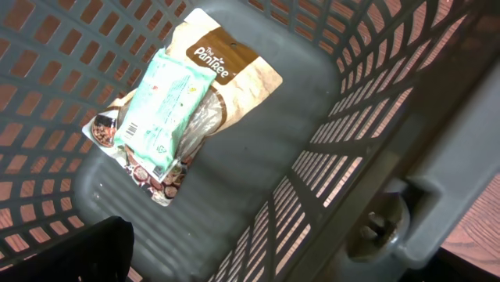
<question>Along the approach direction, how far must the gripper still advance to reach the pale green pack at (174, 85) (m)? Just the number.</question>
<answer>0.220</answer>
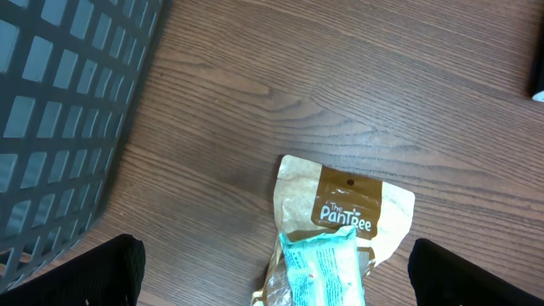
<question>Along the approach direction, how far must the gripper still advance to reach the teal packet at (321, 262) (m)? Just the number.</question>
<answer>0.122</answer>
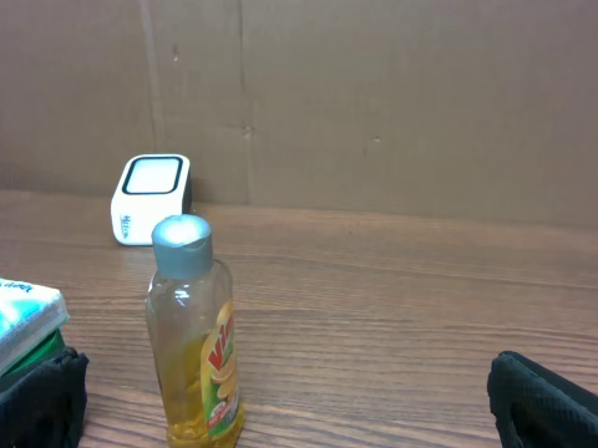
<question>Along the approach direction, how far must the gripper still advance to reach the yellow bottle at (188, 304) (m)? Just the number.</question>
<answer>0.106</answer>
